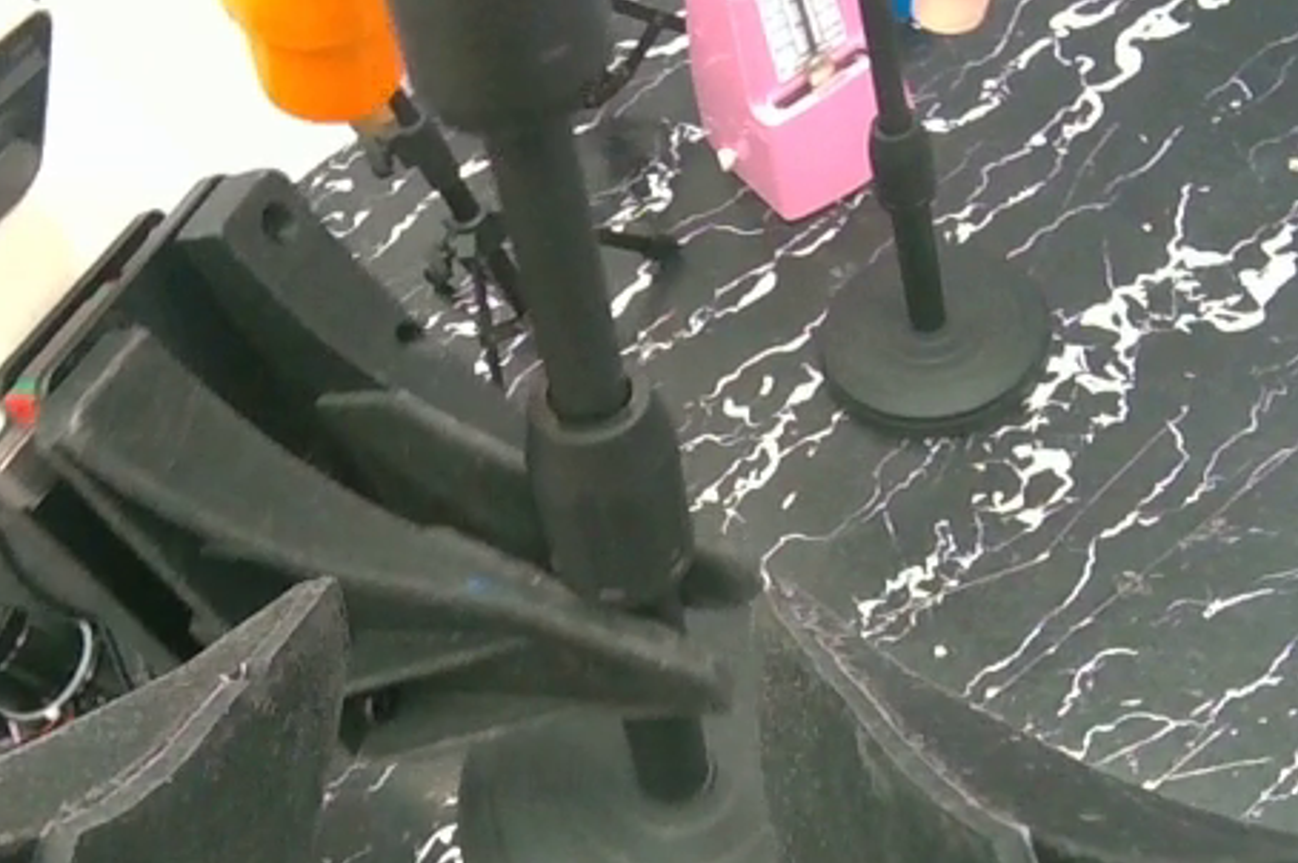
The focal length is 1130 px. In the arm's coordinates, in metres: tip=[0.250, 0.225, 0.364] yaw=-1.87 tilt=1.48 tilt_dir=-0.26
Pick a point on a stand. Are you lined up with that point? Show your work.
Stand: pixel (933, 352)
Where the gripper would land if lowered vertically: (751, 859)
Error right in the image ~ 0.072 m
Error up in the image ~ 0.278 m
Image right, in the arm's axes = (cos(yaw), sin(yaw)) = (cos(-1.87), sin(-1.87)) = (-0.295, -0.956)
Image up, in the arm's axes = (-sin(yaw), cos(yaw)) = (0.956, -0.295)
Move = error right * image right + error up * image up = 0.072 * (-0.295, -0.956) + 0.278 * (0.956, -0.295) = (0.245, -0.151) m
Goal = tip + move = (0.250, 0.225) + (0.245, -0.151) = (0.495, 0.074) m
Length of the move = sqrt(0.245**2 + (-0.151)**2) = 0.288 m
Lined up (within 0.02 m)? 0.288 >= 0.02, so no
